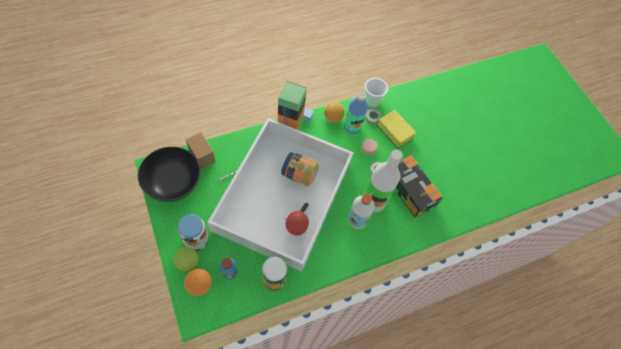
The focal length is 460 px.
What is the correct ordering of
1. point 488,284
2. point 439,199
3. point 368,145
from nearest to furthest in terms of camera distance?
point 439,199 < point 368,145 < point 488,284

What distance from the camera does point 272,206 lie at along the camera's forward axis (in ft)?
4.730

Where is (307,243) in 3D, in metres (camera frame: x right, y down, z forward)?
(-0.009, 0.208, 1.394)

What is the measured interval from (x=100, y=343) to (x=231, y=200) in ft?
3.277

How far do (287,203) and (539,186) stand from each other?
851mm

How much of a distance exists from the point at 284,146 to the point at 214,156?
23.5 cm

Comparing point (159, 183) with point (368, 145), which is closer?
point (159, 183)

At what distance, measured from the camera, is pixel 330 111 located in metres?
1.554

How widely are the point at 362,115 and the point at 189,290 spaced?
2.469 ft

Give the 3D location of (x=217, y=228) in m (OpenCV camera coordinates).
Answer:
(-0.269, 0.158, 1.340)

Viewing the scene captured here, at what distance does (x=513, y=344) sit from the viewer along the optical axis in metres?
2.040

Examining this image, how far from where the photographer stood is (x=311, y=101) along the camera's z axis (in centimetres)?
256.2

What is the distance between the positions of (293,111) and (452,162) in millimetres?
577

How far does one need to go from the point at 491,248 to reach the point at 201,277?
0.775m

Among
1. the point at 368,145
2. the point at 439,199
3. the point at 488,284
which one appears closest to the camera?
the point at 439,199

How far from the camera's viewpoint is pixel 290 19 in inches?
111.62

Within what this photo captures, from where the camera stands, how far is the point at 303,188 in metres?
1.478

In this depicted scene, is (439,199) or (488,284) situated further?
(488,284)

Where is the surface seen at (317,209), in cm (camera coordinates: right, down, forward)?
(2.1, 11.0, 144.8)

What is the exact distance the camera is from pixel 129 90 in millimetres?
2503

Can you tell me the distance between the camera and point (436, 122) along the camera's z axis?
1.640 m

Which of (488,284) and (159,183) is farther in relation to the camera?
(488,284)

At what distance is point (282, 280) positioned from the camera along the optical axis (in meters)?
1.242
